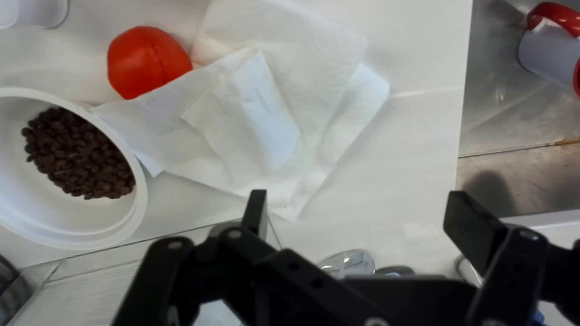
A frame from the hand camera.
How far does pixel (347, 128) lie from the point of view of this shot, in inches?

approximately 11.2 inches

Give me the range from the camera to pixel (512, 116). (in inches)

approximately 20.1 inches

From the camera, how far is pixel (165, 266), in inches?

approximately 3.8 inches

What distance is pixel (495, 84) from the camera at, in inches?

approximately 18.8 inches

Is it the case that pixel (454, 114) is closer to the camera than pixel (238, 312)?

no

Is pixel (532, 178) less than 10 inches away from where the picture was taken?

no

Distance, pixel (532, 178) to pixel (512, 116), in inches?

approximately 5.7 inches

